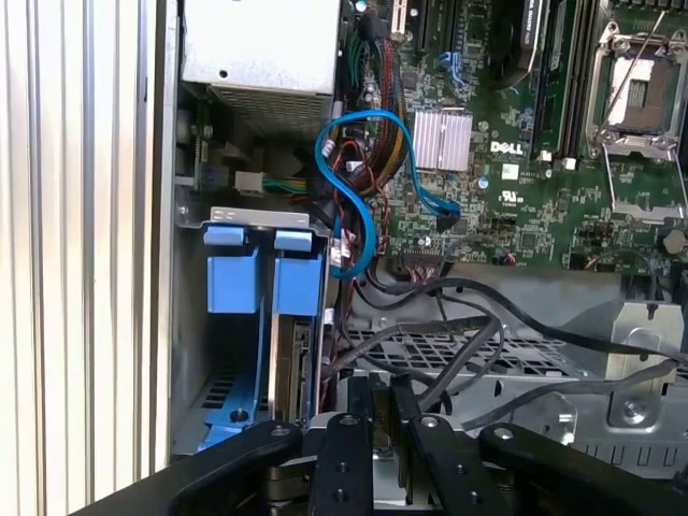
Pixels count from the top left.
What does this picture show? A black robotic gripper reaches over an open computer case with a circuit board, cables, blue plastic drive holders and a metal box inside.
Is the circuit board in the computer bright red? No, it's green.
Let me know the depth of pixel [119, 124]. (Unit: centimetres) 32.3 cm
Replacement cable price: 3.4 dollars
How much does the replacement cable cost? 3.4 dollars
